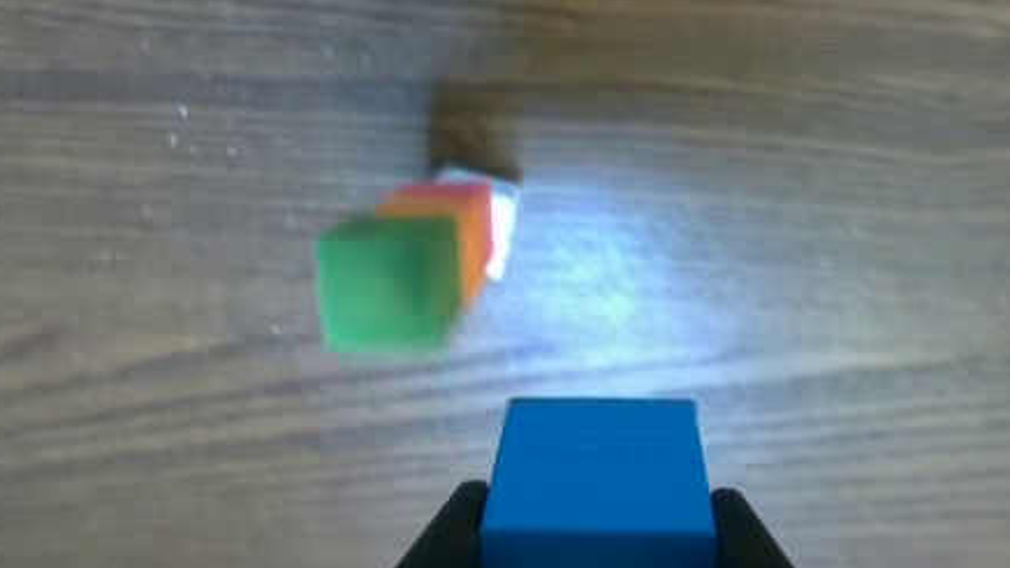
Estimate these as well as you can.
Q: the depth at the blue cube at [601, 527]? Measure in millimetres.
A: About 81 mm.
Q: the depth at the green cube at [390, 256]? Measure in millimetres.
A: About 165 mm.
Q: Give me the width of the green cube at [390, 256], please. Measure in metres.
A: About 0.031 m.
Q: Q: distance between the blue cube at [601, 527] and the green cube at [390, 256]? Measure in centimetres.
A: Estimated: 10.1 cm.
